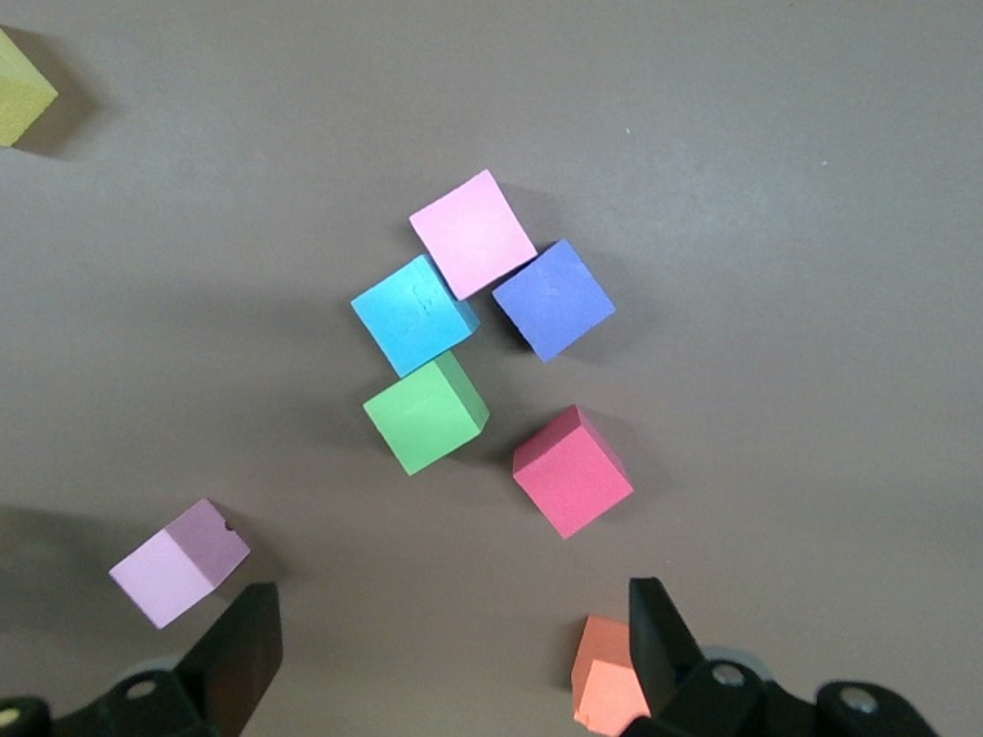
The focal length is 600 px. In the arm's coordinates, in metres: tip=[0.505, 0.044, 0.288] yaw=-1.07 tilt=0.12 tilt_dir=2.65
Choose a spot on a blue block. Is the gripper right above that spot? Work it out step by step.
Blue block: pixel (410, 313)
Going straight down, the gripper lands at: (515, 378)
Error right in the image ≈ -0.066 m
Error up in the image ≈ 0.056 m
Image right, in the arm's axes = (cos(yaw), sin(yaw)) = (cos(-1.07), sin(-1.07)) = (0.480, -0.877)
Image up, in the arm's axes = (-sin(yaw), cos(yaw)) = (0.877, 0.480)
Move = error right * image right + error up * image up = -0.066 * (0.480, -0.877) + 0.056 * (0.877, 0.480) = (0.017, 0.085) m
Target = tip + move = (0.505, 0.044) + (0.017, 0.085) = (0.522, 0.129) m
Distance to move = sqrt(0.017^2 + 0.085^2) = 0.087 m
Lined up (within 0.02 m)? 0.087 >= 0.02, so no
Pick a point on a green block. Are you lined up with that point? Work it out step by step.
Green block: pixel (432, 410)
Going straight down, the gripper lands at: (515, 378)
Error right in the image ≈ -0.053 m
Error up in the image ≈ -0.010 m
Image right, in the arm's axes = (cos(yaw), sin(yaw)) = (cos(-1.07), sin(-1.07)) = (0.480, -0.877)
Image up, in the arm's axes = (-sin(yaw), cos(yaw)) = (0.877, 0.480)
Move = error right * image right + error up * image up = -0.053 * (0.480, -0.877) + (-0.010) * (0.877, 0.480) = (-0.034, 0.042) m
Target = tip + move = (0.505, 0.044) + (-0.034, 0.042) = (0.471, 0.086) m
Distance to move = sqrt((-0.034)^2 + 0.042^2) = 0.054 m
Lined up (within 0.02 m)? 0.054 >= 0.02, so no
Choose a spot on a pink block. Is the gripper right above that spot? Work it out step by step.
Pink block: pixel (472, 234)
Going straight down, the gripper lands at: (515, 378)
Error right in the image ≈ -0.024 m
Error up in the image ≈ 0.106 m
Image right, in the arm's axes = (cos(yaw), sin(yaw)) = (cos(-1.07), sin(-1.07)) = (0.480, -0.877)
Image up, in the arm's axes = (-sin(yaw), cos(yaw)) = (0.877, 0.480)
Move = error right * image right + error up * image up = -0.024 * (0.480, -0.877) + 0.106 * (0.877, 0.480) = (0.081, 0.072) m
Target = tip + move = (0.505, 0.044) + (0.081, 0.072) = (0.586, 0.116) m
Distance to move = sqrt(0.081^2 + 0.072^2) = 0.108 m
Lined up (within 0.02 m)? 0.108 >= 0.02, so no
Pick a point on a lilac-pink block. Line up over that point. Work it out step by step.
Lilac-pink block: pixel (182, 564)
Going straight down, the gripper lands at: (515, 378)
Error right in the image ≈ -0.247 m
Error up in the image ≈ -0.130 m
Image right, in the arm's axes = (cos(yaw), sin(yaw)) = (cos(-1.07), sin(-1.07)) = (0.480, -0.877)
Image up, in the arm's axes = (-sin(yaw), cos(yaw)) = (0.877, 0.480)
Move = error right * image right + error up * image up = -0.247 * (0.480, -0.877) + (-0.130) * (0.877, 0.480) = (-0.233, 0.154) m
Target = tip + move = (0.505, 0.044) + (-0.233, 0.154) = (0.272, 0.198) m
Distance to move = sqrt((-0.233)^2 + 0.154^2) = 0.279 m
Lined up before the move (within 0.02 m)? 0.279 >= 0.02, so no
